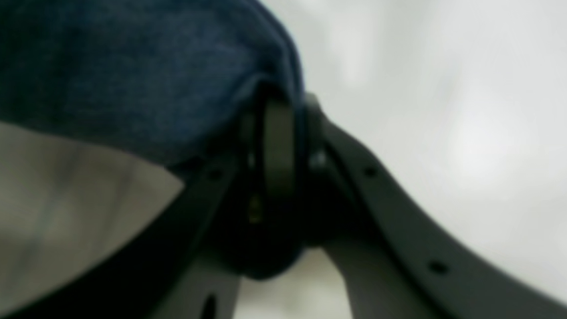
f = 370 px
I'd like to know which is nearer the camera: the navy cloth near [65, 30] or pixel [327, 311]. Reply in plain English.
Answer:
The navy cloth near [65, 30] is nearer.
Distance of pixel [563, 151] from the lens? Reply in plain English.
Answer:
Looks like 147 millimeters.
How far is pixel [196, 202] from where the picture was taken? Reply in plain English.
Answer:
Roughly 77 millimeters from the viewpoint.
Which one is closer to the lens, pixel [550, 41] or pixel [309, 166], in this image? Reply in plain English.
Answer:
Pixel [309, 166] is closer to the camera.
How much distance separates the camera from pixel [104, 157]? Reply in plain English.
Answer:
I'd say 143 millimeters.
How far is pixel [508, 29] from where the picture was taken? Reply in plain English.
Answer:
That's 140 millimeters.
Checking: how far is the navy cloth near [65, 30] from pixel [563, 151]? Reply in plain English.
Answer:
Somewhere around 191 millimeters.
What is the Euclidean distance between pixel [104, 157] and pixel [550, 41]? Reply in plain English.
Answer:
Estimated: 182 millimeters.
